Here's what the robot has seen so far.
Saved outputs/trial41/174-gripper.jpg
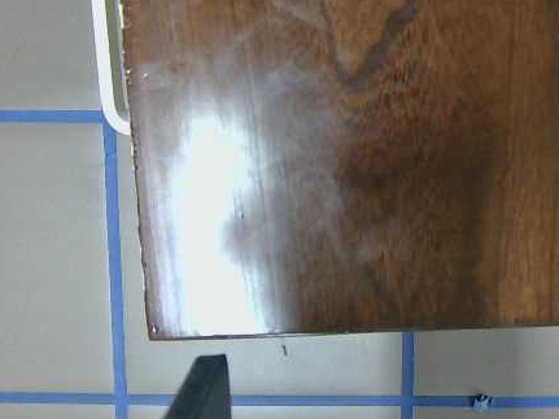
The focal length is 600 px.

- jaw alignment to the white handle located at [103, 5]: left by 14.9 cm and up by 11.4 cm
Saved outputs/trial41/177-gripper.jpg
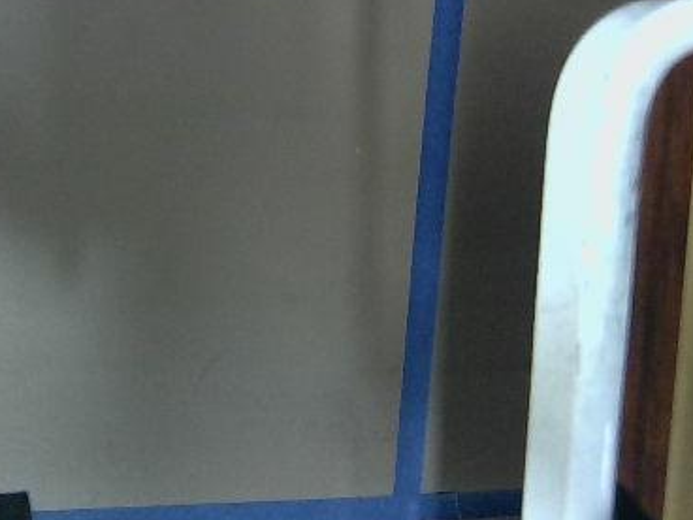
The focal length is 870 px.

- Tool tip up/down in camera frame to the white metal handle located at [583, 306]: up
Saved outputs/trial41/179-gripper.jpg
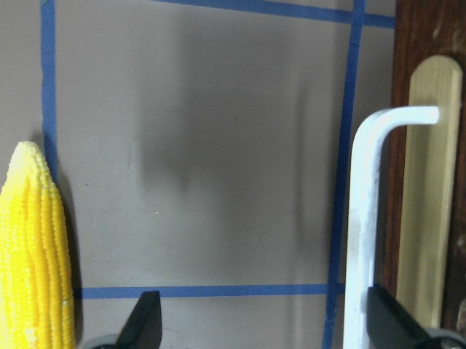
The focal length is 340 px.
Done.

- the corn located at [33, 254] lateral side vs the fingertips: left
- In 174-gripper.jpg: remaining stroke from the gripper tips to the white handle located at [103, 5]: 16.8 cm
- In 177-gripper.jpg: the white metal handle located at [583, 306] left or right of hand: right
